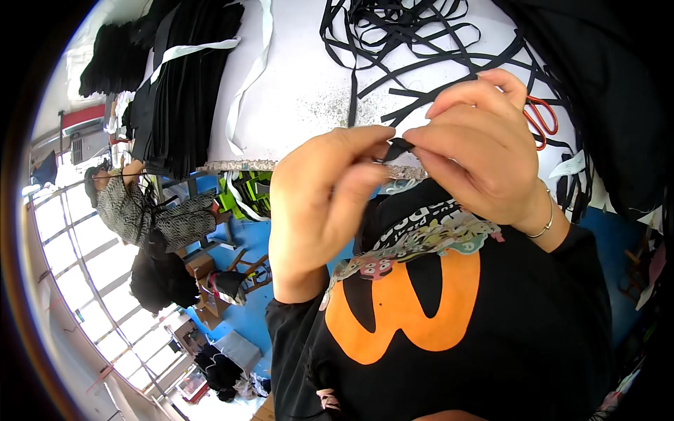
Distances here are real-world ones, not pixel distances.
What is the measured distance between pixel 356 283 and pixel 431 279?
7.1 centimetres

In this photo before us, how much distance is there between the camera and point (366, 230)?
373 millimetres

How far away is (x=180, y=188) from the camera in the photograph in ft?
6.275

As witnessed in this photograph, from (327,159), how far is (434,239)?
13.6 cm

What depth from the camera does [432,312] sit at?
6.09 inches

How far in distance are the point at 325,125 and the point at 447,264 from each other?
397mm

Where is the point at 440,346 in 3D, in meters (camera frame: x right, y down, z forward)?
(0.070, 0.109, 0.138)

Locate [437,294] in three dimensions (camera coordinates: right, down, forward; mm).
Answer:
(70, 69, 160)

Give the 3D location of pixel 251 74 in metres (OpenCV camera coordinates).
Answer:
(-0.277, -0.374, 0.454)

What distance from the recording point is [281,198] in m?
0.124

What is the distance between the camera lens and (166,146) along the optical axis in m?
0.419

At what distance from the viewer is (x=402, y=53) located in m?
0.344

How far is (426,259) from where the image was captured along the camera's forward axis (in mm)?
177

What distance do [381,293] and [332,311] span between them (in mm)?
54

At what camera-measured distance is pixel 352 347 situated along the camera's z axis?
0.561ft

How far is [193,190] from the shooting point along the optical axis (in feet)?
5.728
